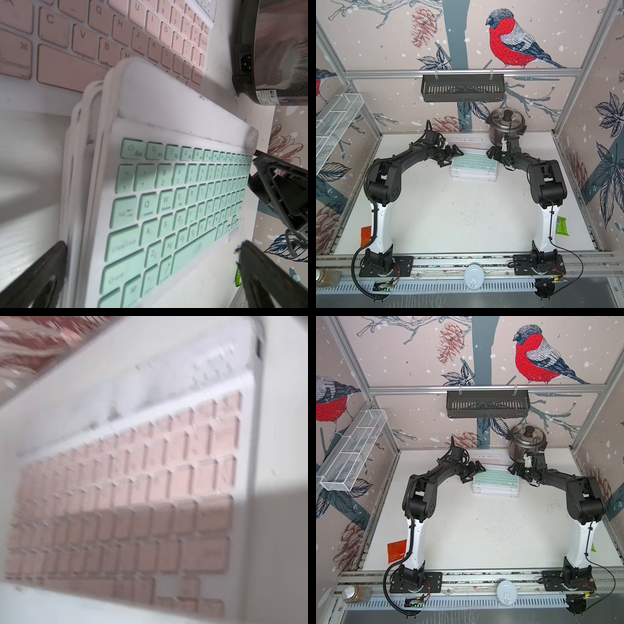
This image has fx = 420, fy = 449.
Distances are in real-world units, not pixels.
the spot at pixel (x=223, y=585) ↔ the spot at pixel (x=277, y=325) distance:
111 mm
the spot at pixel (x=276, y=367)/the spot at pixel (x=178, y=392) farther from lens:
the spot at pixel (x=178, y=392)
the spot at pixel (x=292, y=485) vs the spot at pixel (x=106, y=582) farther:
the spot at pixel (x=106, y=582)
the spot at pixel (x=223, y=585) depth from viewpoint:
175 mm
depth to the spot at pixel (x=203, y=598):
183 mm
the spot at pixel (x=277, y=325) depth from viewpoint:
193 mm
